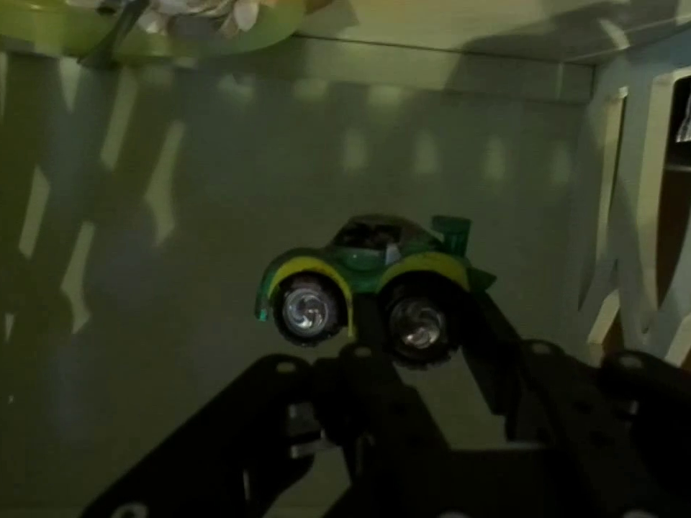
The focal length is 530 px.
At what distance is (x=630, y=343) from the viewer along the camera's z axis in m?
0.29

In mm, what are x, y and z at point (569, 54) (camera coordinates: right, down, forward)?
(129, -118, 310)

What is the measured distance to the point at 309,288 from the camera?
0.574 ft

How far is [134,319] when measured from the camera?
0.32m

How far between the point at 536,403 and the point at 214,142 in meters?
0.26

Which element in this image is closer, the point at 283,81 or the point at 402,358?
the point at 402,358

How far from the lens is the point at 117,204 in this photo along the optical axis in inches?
12.16

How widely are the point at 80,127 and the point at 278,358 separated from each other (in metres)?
0.25

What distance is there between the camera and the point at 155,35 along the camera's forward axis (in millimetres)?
260

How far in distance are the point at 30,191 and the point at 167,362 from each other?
12.8cm

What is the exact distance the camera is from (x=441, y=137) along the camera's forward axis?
12.96 inches

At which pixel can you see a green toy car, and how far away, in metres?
(360, 262), 0.177 metres

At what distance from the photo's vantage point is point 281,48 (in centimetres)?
30.5

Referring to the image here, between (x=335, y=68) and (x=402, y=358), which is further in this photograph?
(x=335, y=68)

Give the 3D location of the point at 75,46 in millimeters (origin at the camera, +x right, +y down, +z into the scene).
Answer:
(-139, -109, 268)

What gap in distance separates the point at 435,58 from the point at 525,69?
0.186ft

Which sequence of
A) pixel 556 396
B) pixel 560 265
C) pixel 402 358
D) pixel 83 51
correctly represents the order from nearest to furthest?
1. pixel 556 396
2. pixel 402 358
3. pixel 83 51
4. pixel 560 265

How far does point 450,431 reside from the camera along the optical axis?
36.1 cm
